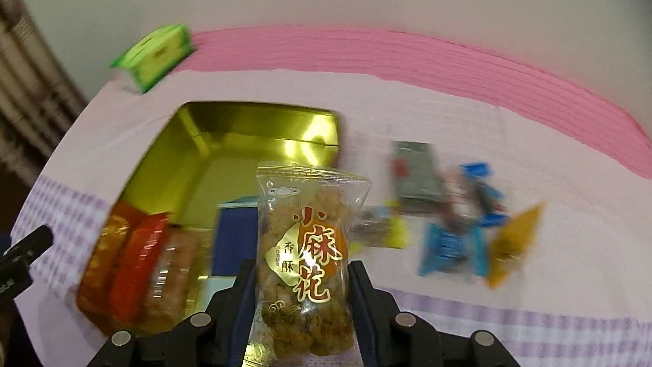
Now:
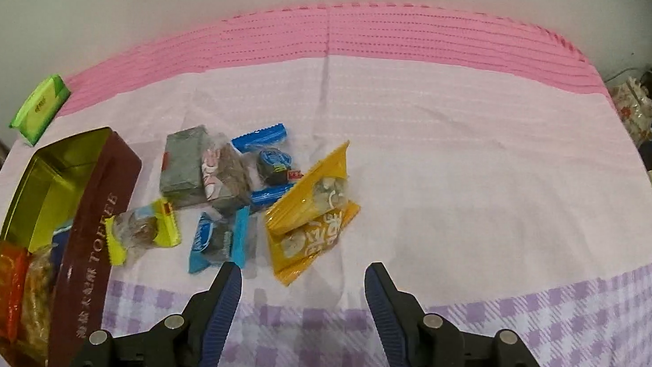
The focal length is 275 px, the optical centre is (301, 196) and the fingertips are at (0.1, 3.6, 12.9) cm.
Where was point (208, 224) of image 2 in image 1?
[453, 236]
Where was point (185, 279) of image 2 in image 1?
[412, 280]
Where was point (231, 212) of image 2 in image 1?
[464, 228]
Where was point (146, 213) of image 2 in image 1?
[384, 213]
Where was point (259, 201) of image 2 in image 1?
[483, 224]
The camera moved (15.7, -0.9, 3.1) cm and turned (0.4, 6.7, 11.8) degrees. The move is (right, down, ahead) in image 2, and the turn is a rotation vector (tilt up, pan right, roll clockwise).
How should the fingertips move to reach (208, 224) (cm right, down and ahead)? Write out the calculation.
Match in image 1: (453, 236)
Lens distortion: too large to triangulate
Depth: about 16.2 cm
Right of the camera: about -5.7 cm
Down from the camera: about 1.8 cm
Offset = (right, down, depth) - fingertips = (-5.7, 1.8, 16.2) - (0.1, 3.6, 12.9) = (-5.8, -1.8, 3.3) cm
Between the fingers? no
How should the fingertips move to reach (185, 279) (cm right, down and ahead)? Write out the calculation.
Match in image 1: (412, 280)
Lens distortion: too large to triangulate
Depth: about 17.2 cm
Right of the camera: about -8.0 cm
Down from the camera: about 5.7 cm
Offset = (right, down, depth) - fingertips = (-8.0, 5.7, 17.2) - (0.1, 3.6, 12.9) = (-8.1, 2.1, 4.3) cm
Between the fingers? no
